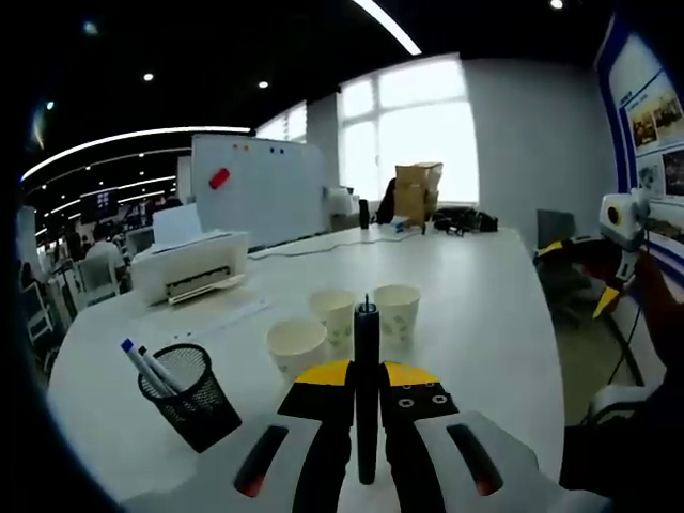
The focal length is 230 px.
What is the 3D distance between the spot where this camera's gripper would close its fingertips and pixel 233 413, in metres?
0.191

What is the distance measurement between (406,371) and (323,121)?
11.487 feet

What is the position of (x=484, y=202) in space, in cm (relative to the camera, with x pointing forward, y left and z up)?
(194.6, -122.0, 54.1)

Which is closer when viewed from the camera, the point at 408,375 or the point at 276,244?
the point at 408,375

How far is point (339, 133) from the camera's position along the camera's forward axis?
2.759 m

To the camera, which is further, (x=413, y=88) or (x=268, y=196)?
(x=413, y=88)

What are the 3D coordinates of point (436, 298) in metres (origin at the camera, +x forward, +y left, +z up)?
(0.484, -0.170, -0.094)

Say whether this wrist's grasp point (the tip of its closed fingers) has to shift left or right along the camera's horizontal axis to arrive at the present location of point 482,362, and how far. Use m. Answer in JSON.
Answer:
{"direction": "right", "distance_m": 0.177}

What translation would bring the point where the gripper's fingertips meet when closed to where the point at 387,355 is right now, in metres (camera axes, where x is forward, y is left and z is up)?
(0.189, -0.042, -0.096)

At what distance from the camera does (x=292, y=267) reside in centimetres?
78.6

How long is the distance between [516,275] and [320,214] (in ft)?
4.109

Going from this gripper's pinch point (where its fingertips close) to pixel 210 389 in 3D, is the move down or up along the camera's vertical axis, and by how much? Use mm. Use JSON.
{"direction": "down", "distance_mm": 68}

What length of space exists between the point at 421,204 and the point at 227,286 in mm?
1312

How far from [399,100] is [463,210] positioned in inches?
67.45

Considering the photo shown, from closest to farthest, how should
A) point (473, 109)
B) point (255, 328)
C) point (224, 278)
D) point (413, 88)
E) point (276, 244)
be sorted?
1. point (255, 328)
2. point (224, 278)
3. point (276, 244)
4. point (473, 109)
5. point (413, 88)

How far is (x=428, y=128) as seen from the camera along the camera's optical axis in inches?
82.37

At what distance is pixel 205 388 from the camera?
13.5 cm

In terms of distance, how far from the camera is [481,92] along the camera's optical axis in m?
1.578

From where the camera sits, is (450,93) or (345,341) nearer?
(345,341)

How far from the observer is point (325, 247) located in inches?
43.10

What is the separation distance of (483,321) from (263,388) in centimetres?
38.6

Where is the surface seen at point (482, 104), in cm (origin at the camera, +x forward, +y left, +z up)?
(162.7, -121.7, 153.5)

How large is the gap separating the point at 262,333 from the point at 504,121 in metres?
2.454

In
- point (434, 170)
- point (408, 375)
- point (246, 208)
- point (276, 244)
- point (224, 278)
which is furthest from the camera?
point (434, 170)

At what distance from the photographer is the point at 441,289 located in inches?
21.04

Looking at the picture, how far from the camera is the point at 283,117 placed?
340.8 cm

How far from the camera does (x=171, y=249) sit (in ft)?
1.571
